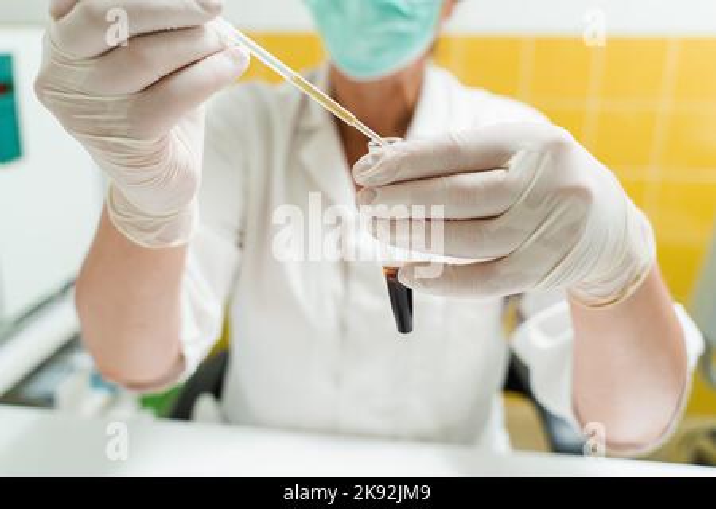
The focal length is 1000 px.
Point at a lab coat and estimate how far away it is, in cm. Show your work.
Position in the image: (341, 303)
Endpoints: (207, 118), (497, 449)
Size in pixels = √((497 − 207)² + (449 − 118)²) = 440 px
True size ≈ 33.6 cm
Depth = focal length × true size / size in pixels = 1000 × 33.6 / 440 = 76.4 cm
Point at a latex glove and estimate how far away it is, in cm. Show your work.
Position in the image: (509, 213)
Endpoints: (354, 175), (653, 248)
Size in pixels = √((653 − 354)² + (248 − 175)²) = 308 px
True size ≈ 15.5 cm
Depth = focal length × true size / size in pixels = 1000 × 15.5 / 308 = 50.3 cm
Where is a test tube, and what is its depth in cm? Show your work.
Position in the image: (393, 282)
Endpoints: (384, 139), (403, 333)
Size in pixels = √((403 − 384)² + (333 − 139)²) = 195 px
True size ≈ 10.1 cm
Depth = focal length × true size / size in pixels = 1000 × 10.1 / 195 = 51.8 cm
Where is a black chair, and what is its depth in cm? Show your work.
Position in the image: (513, 384)
Endpoints: (185, 384), (583, 441)
Size in pixels = √((583 − 185)² + (441 − 384)²) = 402 px
True size ≈ 33.9 cm
Depth = focal length × true size / size in pixels = 1000 × 33.9 / 402 = 84.3 cm
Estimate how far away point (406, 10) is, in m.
0.651
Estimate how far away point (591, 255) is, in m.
0.512
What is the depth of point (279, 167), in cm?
75.5
